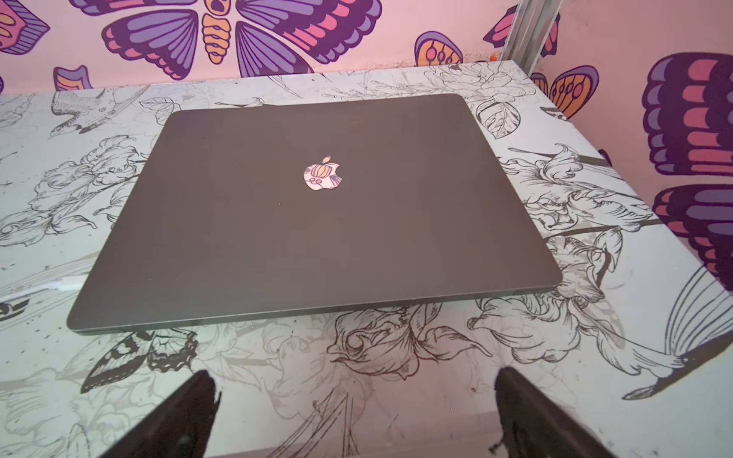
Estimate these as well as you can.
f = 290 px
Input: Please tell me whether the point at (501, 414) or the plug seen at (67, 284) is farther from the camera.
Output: Between the point at (501, 414) and the plug seen at (67, 284), the more distant from the lens is the plug seen at (67, 284).
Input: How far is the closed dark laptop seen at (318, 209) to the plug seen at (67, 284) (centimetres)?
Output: In the real scene, the closed dark laptop seen at (318, 209) and the plug seen at (67, 284) are separated by 17.7 centimetres, point to point.
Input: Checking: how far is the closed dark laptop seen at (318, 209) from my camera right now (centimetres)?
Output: The camera is separated from the closed dark laptop seen at (318, 209) by 21.6 centimetres.
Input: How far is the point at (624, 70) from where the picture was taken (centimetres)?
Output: Measured from the camera, the point at (624, 70) is 29.5 centimetres away.
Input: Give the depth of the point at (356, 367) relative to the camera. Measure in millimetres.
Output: The camera sees the point at (356, 367) at a depth of 166 millimetres.
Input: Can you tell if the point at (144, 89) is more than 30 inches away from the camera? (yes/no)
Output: no
